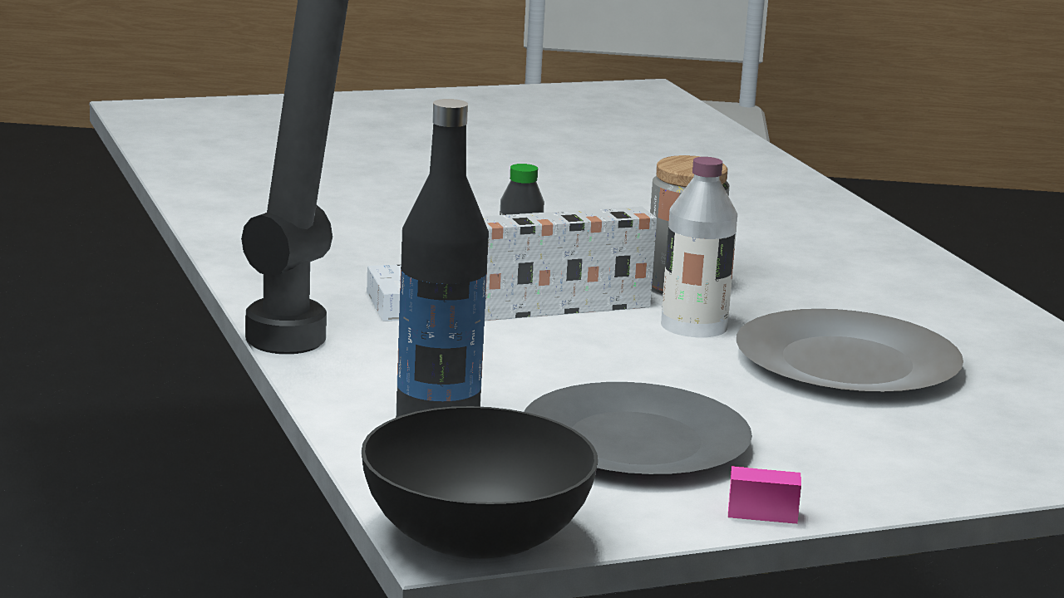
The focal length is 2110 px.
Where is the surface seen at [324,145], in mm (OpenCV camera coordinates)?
(-197, -146, 2007)

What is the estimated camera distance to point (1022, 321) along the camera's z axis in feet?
7.414

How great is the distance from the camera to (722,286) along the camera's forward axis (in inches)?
84.69

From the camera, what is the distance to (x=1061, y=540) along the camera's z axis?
3.200 meters

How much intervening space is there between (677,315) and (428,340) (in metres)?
0.395

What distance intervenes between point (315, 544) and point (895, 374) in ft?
3.988

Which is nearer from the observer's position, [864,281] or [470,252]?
[470,252]

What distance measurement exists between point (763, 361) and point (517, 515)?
529mm

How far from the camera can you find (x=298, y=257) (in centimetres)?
203.0

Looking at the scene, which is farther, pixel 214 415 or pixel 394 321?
pixel 214 415

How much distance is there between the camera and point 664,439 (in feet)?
6.236

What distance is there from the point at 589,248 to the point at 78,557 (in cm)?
113.5

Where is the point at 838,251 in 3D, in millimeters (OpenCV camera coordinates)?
(355, -55, 2451)

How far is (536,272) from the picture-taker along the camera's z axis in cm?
217.5

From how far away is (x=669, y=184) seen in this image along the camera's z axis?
2237mm

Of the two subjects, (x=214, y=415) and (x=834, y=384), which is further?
(x=214, y=415)

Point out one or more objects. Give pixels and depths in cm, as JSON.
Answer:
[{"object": "block", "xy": [764, 495], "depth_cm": 175.5}, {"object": "bowl", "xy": [478, 472], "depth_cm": 176.7}]

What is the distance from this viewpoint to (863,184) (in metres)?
4.939
